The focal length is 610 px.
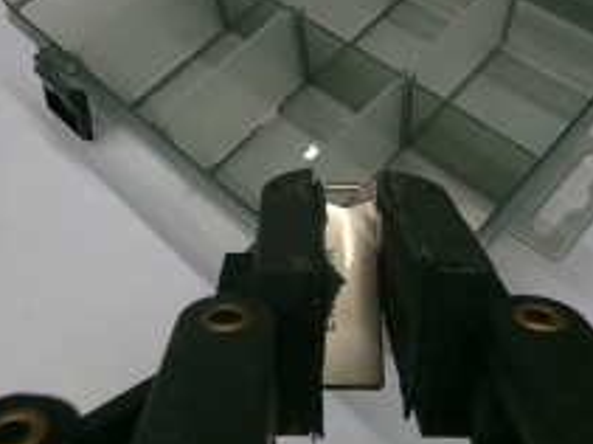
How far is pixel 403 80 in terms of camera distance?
0.615ft

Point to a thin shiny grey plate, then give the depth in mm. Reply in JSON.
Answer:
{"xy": [352, 299], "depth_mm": 90}

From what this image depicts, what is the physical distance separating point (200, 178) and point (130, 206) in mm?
57

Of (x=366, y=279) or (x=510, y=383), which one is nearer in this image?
(x=510, y=383)

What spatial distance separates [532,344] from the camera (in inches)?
2.58

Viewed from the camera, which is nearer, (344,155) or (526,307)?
(526,307)

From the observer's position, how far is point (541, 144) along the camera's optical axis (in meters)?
0.22

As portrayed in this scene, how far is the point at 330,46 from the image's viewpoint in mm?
207

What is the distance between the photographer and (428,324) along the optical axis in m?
0.07

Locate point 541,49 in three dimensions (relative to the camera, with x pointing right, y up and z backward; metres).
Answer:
(0.096, 0.068, -0.236)

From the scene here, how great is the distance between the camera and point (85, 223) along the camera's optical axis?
8.93 inches

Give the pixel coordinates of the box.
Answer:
(335, 29)

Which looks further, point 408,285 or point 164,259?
point 164,259

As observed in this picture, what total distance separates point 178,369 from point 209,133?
0.16 meters

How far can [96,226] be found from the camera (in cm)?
22.6

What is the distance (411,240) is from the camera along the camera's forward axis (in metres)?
0.08

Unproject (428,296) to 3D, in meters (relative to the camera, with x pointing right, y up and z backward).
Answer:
(0.016, -0.009, -0.074)

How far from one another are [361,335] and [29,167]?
196mm

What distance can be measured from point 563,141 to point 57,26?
7.51 inches
